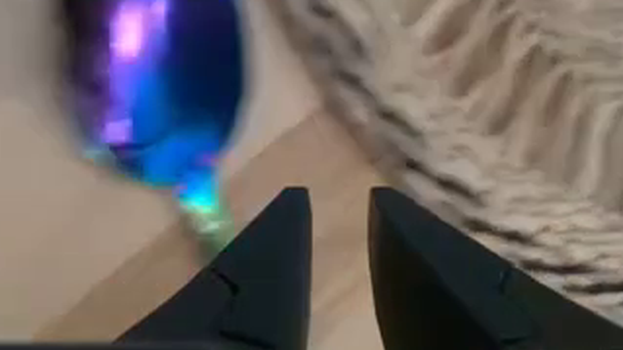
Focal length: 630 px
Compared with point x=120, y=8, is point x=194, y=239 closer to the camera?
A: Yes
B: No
B
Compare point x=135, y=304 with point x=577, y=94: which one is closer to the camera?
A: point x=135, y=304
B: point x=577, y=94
A
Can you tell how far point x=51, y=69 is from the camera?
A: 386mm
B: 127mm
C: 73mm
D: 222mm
B
